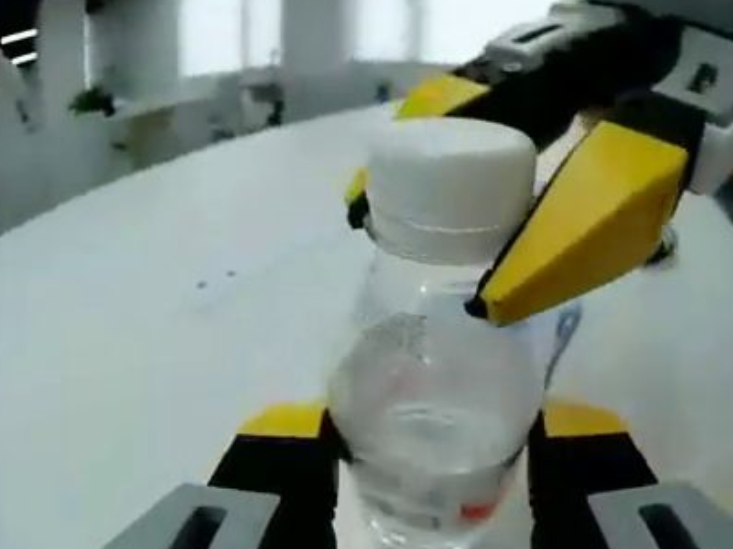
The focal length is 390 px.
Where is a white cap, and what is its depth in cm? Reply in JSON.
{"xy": [449, 180], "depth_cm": 6.2}
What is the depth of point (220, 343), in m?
0.269
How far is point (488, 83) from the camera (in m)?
0.110
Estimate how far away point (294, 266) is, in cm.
38.1
